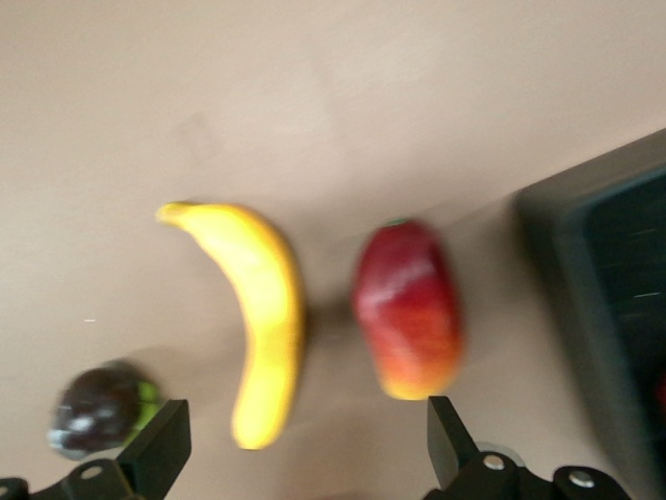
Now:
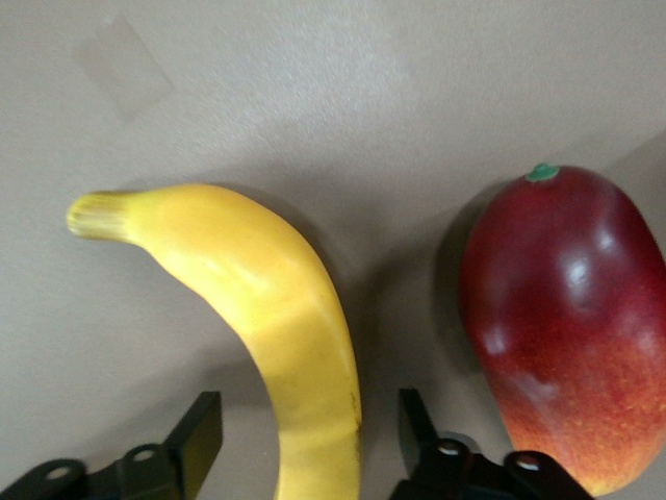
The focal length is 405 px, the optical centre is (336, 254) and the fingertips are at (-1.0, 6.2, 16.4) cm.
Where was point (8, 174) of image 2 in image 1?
[130, 187]
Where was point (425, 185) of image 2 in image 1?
[349, 219]
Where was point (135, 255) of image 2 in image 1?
[186, 237]
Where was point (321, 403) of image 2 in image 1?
[275, 325]
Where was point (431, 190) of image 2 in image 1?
[352, 222]
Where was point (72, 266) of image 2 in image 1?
[153, 240]
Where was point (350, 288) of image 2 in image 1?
[306, 271]
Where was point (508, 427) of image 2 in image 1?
[374, 359]
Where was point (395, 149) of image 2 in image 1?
[336, 196]
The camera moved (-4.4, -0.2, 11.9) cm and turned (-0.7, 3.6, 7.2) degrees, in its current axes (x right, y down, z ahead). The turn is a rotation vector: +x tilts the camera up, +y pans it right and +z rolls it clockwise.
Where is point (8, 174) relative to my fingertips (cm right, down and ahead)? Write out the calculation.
In image 1: (130, 187)
Lens distortion: small
With the camera's turn undone = (130, 187) rotated by (0.7, -3.6, -7.2) degrees = (89, 208)
Disparity in x = 89 - 8 = 81 px
Pixels from centre = 89 - 336 = -247 px
Depth = (focal length · move right - pixels from centre · move ahead) / disparity = (405 · (-4.4) - (-247) · 11.9) / 81 = (-1782 - (-2939.3)) / 81 = 1157.3 / 81 = 14.3 cm
Right of the camera = (x - centre x) · depth / focal length = (8 - 336) · 14.3 / 405 = -11.6 cm
Down from the camera = (y - centre y) · depth / focal length = (174 - 254) · 14.3 / 405 = -2.8 cm
Offset = (right, down, depth) - fingertips = (-11.6, -2.8, 14.3) - (-1.0, 6.2, 16.4) = (-10.6, -9.0, -2.1) cm
Would the fingertips close on that exact spot? no
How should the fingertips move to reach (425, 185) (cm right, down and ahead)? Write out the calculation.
In image 1: (349, 219)
Lens distortion: small
With the camera's turn undone = (349, 219) rotated by (0.7, -3.6, -7.2) degrees = (319, 214)
Disparity in x = 319 - 425 = -106 px
Pixels from centre = 319 - 336 = -17 px
Depth = (focal length · move right - pixels from centre · move ahead) / disparity = (405 · (-4.4) - (-17) · 11.9) / (-106) = (-1782 - (-202.3)) / (-106) = -1579.7 / (-106) = 14.9 cm
Right of the camera = (x - centre x) · depth / focal length = (425 - 336) · 14.9 / 405 = 3.3 cm
Down from the camera = (y - centre y) · depth / focal length = (185 - 254) · 14.9 / 405 = -2.5 cm
Offset = (right, down, depth) - fingertips = (3.3, -2.5, 14.9) - (-1.0, 6.2, 16.4) = (4.3, -8.7, -1.5) cm
Would the fingertips close on that exact spot? no
